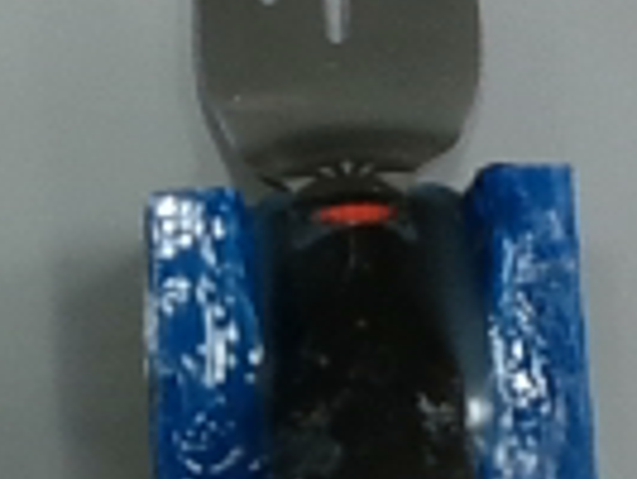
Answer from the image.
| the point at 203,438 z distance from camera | 15.9 cm |
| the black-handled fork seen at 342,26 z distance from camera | 22.6 cm |
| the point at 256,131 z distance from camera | 21.5 cm |
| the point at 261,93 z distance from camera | 21.8 cm |
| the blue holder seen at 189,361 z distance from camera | 16.1 cm |
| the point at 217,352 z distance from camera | 16.1 cm |
